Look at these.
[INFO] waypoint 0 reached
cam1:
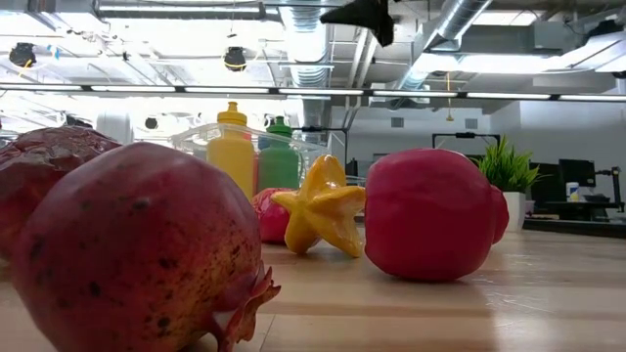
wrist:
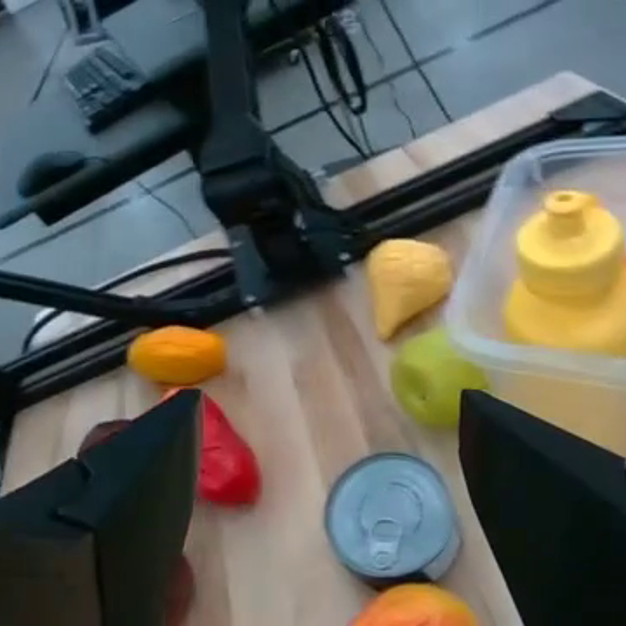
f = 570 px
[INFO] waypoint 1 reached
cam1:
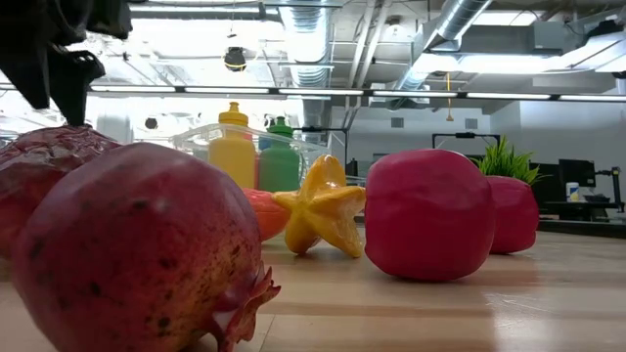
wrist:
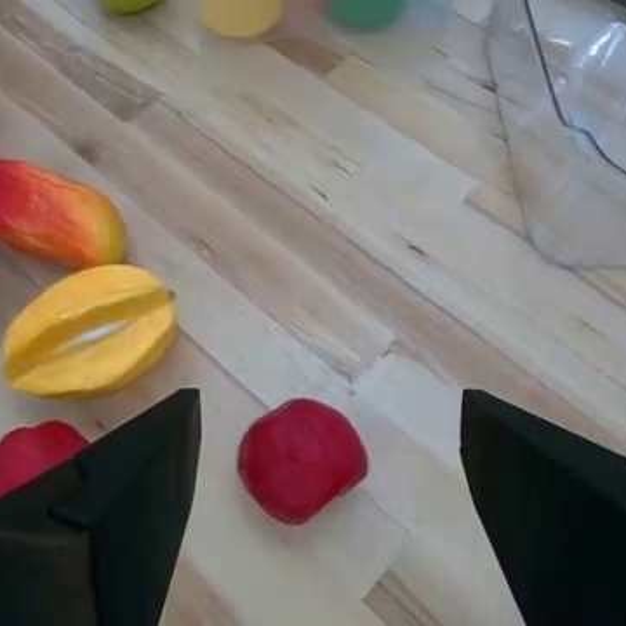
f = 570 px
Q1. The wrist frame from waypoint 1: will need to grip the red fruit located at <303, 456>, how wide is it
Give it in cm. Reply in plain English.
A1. Width-wise, the red fruit located at <303, 456> comes in at 6.0 centimetres.

